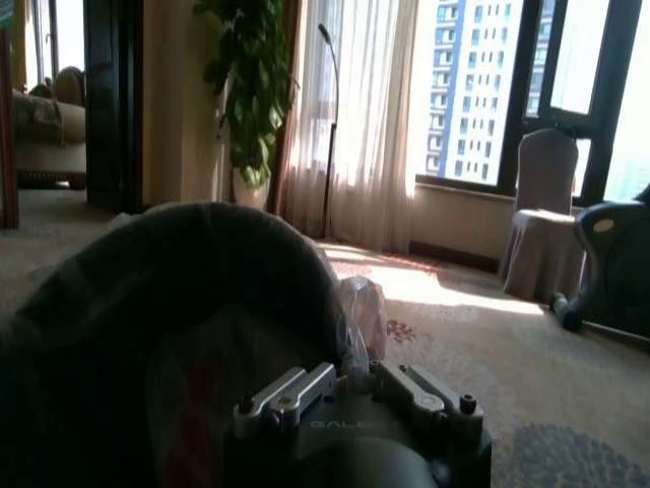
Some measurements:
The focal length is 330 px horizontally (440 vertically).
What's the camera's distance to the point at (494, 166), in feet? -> 9.4 ft
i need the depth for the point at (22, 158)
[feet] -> 10.9 ft
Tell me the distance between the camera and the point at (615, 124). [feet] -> 8.2 ft
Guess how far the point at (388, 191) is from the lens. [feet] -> 9.9 ft
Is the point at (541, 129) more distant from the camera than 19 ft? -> No
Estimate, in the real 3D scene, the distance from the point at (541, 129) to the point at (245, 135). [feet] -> 7.6 ft
